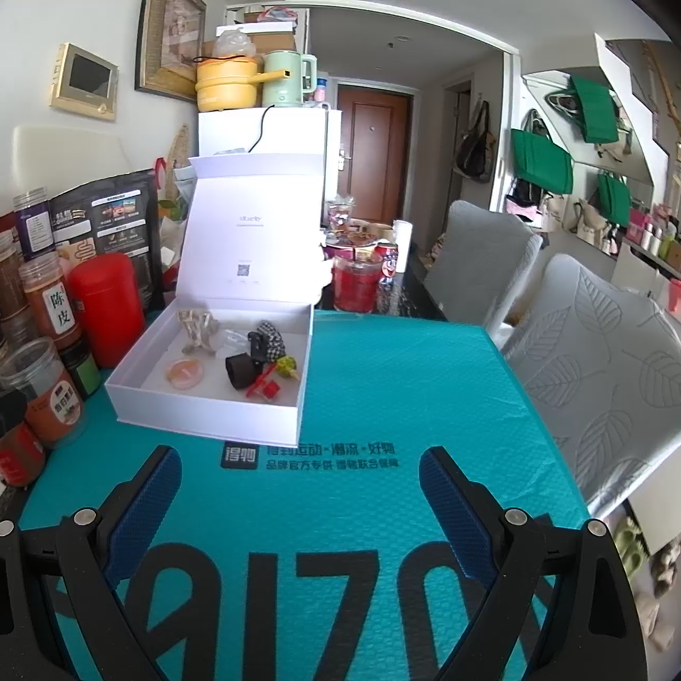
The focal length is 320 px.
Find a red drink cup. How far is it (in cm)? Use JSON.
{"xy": [355, 277], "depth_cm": 52.4}
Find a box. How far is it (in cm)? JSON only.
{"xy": [250, 251], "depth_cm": 47.7}
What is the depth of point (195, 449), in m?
0.322
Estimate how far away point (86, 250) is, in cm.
42.0
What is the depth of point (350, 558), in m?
0.231
